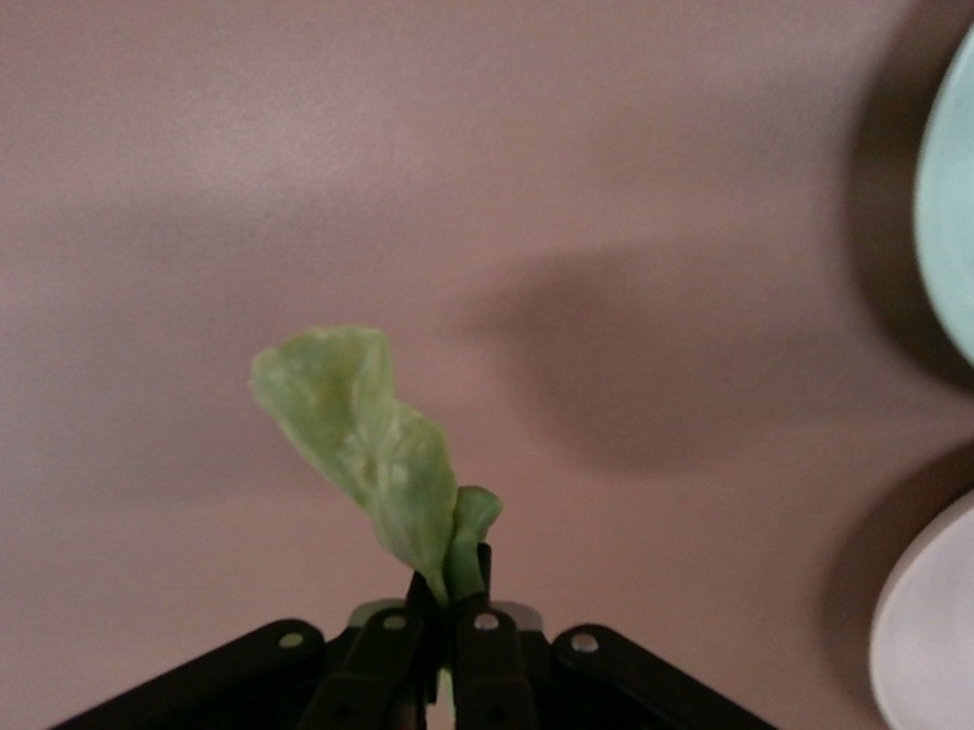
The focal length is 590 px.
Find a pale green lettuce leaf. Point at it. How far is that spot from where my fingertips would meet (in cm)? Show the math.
Where the fingertips would meet: at (454, 594), depth ≈ 16.4 cm
Pale green lettuce leaf: at (366, 441), depth ≈ 14.0 cm
Ahead = object depth - fingertip depth = 14.0 - 16.4 = -2.4 cm
Right of the fingertips ≈ -1.9 cm
Down from the fingertips ≈ -4.6 cm
Distance = √(ahead² + right² + down²) = √((-2.4)² + (-1.9)² + (-4.6)²) = 5.5 cm
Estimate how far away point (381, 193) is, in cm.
24.2
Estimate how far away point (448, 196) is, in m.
0.24
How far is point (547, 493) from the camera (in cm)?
28.2
